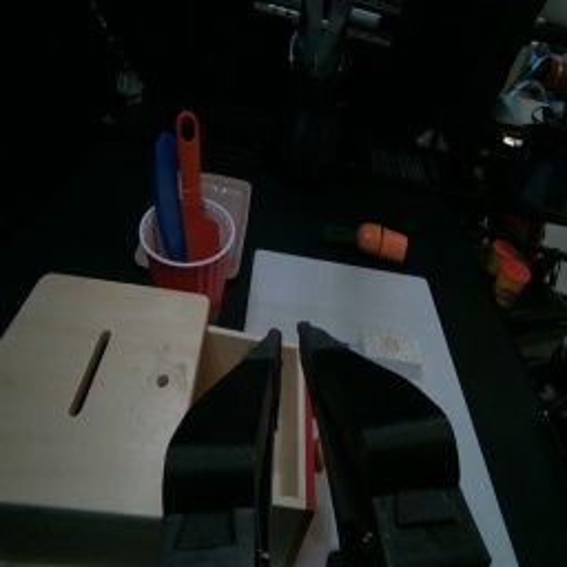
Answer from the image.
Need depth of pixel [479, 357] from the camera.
Approx. 0.459 metres
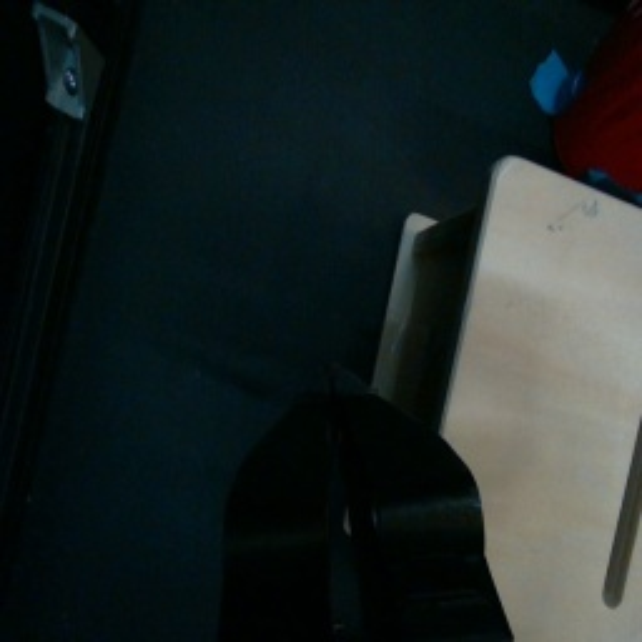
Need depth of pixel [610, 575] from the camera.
Approx. 0.152 metres
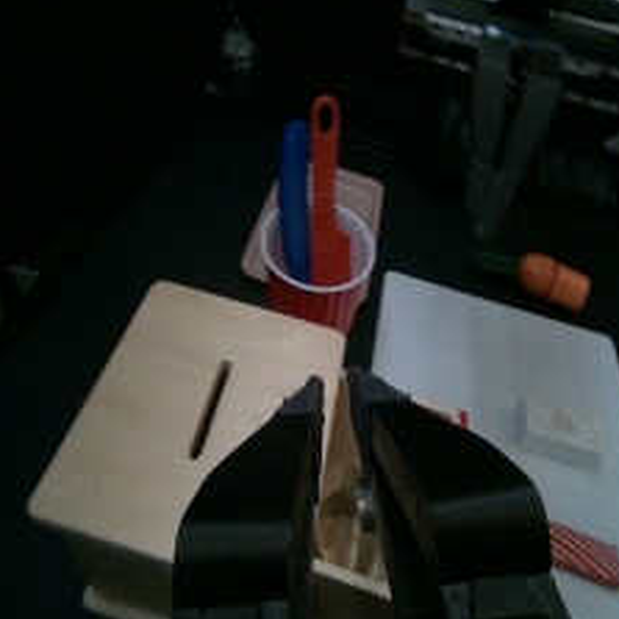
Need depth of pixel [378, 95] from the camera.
Approx. 0.783 metres
